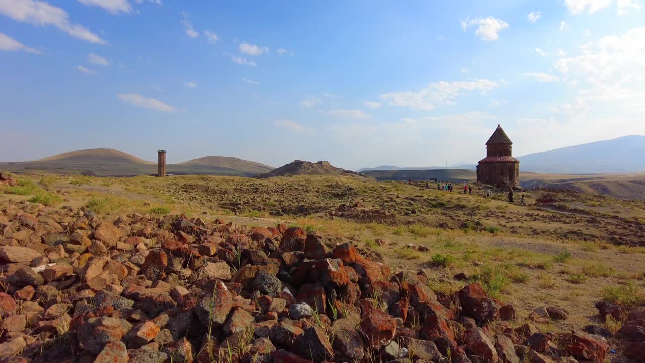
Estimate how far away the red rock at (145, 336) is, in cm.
276.8
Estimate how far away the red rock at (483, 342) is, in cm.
302.3
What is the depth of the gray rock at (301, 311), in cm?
345.5
